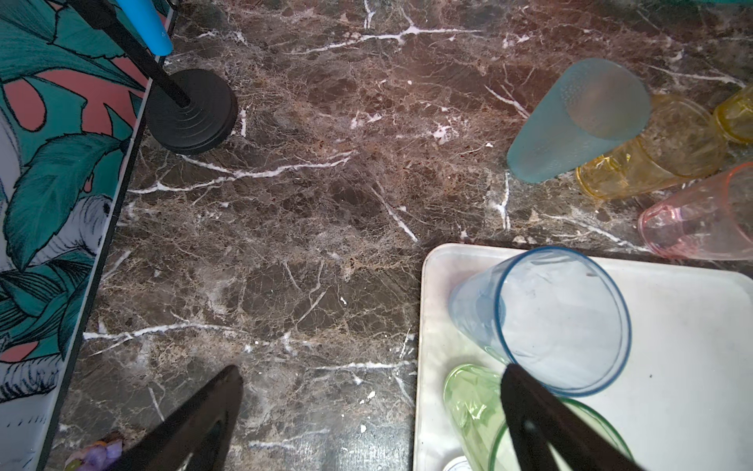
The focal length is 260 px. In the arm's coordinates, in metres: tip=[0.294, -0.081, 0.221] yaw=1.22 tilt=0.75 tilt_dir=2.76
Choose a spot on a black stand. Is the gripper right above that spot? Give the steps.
Black stand: at (191, 112)
Spot straight below the gripper: (365, 331)
Offset right in the picture ≈ -0.221 m
Offset up in the picture ≈ 0.246 m
Picture right, in the arm's axes = (cos(yaw), sin(yaw)) = (cos(1.22), sin(1.22)) = (0.344, 0.939)
Picture up, in the arm's axes = (-sin(yaw), cos(yaw)) = (-0.939, 0.344)
Move = offset right × picture right + offset up × picture up = -0.221 × (0.344, 0.939) + 0.246 × (-0.939, 0.344) = (-0.307, -0.123) m
Goal = tip + move = (0.294, -0.081) + (-0.307, -0.123) = (-0.013, -0.204) m
Length of the move = √((-0.307)² + (-0.123)²) = 0.331 m
Lined up (within 0.02 m)? 0.331 ≥ 0.02, so no
